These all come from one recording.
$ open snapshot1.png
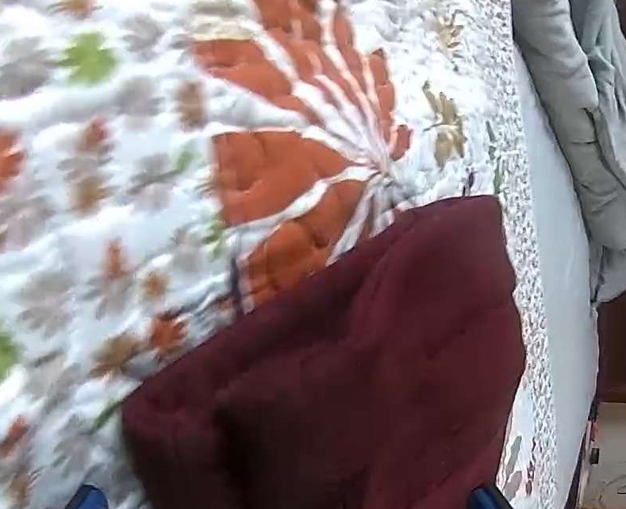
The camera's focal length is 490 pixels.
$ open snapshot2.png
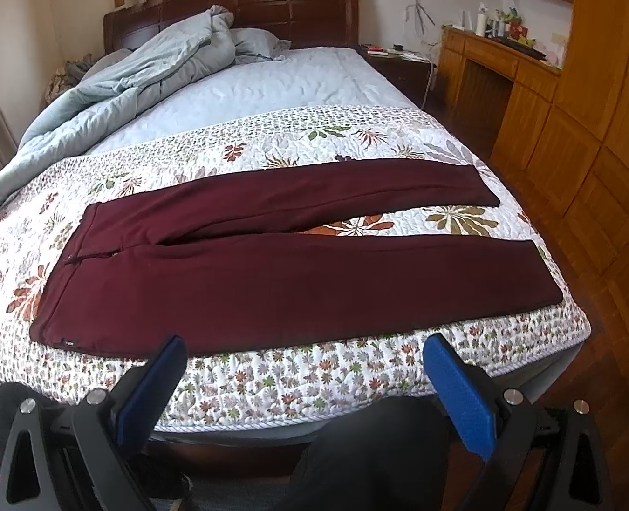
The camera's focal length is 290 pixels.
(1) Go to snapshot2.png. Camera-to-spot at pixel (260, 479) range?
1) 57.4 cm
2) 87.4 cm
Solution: 1
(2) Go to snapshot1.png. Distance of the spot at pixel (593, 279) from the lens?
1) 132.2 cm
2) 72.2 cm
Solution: 1
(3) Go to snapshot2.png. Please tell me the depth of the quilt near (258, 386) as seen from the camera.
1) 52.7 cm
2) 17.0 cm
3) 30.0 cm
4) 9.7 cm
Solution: 3
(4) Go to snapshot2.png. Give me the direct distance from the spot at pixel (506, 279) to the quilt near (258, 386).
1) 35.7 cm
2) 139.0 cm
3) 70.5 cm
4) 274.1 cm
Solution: 1
